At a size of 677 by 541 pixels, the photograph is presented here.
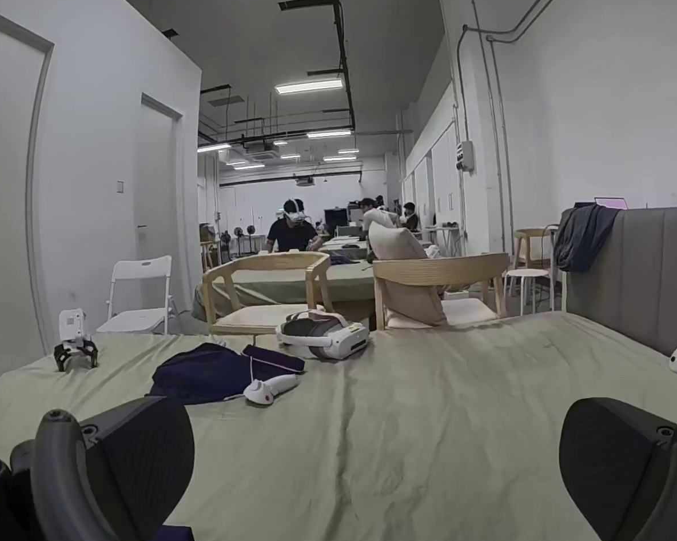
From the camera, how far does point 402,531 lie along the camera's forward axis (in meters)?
0.31

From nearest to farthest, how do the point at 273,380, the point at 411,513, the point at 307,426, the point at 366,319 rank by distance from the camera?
the point at 411,513, the point at 307,426, the point at 273,380, the point at 366,319

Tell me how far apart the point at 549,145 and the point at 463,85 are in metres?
1.54

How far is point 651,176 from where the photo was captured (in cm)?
146.8

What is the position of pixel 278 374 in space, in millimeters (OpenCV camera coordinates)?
(-149, 253, 763)

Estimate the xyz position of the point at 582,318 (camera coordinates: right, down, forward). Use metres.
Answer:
(0.833, 0.183, 0.904)

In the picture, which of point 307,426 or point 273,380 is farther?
point 273,380

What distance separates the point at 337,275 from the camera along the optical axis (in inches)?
90.18

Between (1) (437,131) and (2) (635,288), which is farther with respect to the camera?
(1) (437,131)

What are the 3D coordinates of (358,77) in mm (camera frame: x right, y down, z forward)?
(375, -4599, 6873)

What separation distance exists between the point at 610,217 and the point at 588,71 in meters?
2.38

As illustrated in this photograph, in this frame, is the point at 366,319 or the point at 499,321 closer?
the point at 499,321

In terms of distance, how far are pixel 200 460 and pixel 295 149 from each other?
744.2 cm

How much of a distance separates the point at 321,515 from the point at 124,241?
110.75 inches

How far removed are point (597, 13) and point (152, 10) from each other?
6.60 m

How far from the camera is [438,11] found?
14.978ft

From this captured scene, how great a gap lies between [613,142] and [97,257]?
4.17m

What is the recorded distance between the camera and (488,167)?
343.7 cm

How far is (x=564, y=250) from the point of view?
90.4cm

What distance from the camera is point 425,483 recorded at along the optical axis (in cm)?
38.7

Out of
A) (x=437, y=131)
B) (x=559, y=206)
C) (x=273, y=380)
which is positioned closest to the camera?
(x=273, y=380)

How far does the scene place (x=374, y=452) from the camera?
47.4 centimetres

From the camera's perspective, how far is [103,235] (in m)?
2.16
